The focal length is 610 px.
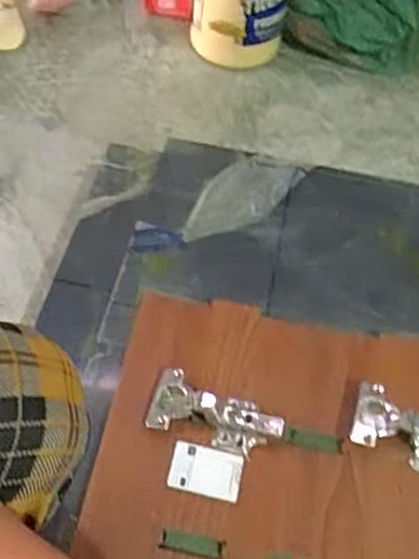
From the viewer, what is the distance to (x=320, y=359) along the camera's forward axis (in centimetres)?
58.3

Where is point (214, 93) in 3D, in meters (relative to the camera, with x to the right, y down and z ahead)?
(0.006, -0.287, 0.960)

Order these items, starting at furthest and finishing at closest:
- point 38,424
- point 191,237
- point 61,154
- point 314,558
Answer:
point 61,154
point 191,237
point 314,558
point 38,424

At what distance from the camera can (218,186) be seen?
2.340ft

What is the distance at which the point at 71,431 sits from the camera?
30.7 centimetres

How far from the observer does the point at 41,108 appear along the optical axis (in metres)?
0.900

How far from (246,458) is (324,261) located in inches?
9.75

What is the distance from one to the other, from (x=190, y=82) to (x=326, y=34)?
0.721 feet

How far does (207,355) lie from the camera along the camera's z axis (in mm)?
580

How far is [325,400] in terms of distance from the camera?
563 mm

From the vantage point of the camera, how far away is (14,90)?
0.938m

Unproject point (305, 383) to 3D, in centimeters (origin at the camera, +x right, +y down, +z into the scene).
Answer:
(8.7, 9.6, 57.0)

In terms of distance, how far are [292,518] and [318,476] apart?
43 millimetres

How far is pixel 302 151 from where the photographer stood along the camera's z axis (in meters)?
0.913

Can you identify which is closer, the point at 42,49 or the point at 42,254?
the point at 42,254

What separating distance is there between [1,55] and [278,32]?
0.437 meters

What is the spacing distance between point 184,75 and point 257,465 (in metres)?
0.678

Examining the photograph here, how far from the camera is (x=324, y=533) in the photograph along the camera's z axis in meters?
0.502

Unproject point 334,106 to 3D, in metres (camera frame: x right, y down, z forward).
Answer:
(0.183, -0.255, 0.929)

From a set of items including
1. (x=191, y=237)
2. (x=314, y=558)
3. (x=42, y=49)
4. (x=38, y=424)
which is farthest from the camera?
(x=42, y=49)

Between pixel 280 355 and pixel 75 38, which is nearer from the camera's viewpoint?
pixel 280 355

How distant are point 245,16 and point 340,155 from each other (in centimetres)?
24.5

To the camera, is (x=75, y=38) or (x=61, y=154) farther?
(x=75, y=38)
